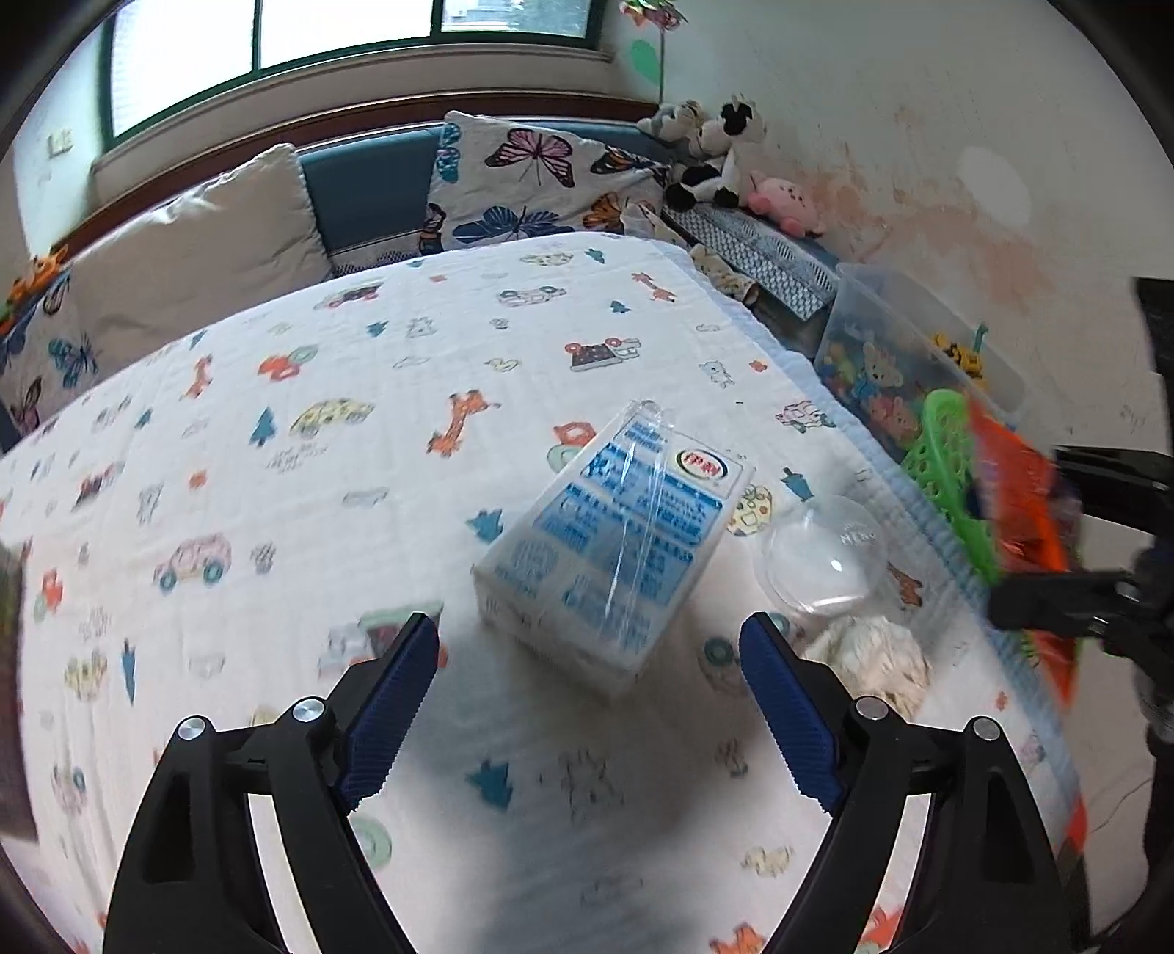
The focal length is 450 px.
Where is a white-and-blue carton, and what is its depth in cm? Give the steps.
Location: (617, 544)
Edge pixels: (542, 495), (693, 588)
Size in the image = √((693 - 542)² + (588 - 495)²) = 177 px
Physical size ≈ 6.1 cm
Distance = focal length × physical size / size in the image = 450 × 6.1 / 177 = 15.5 cm
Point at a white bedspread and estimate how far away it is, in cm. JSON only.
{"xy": [294, 470], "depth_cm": 20.2}
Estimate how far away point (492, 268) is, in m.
0.349
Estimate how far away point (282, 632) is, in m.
0.153
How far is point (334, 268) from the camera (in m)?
0.826
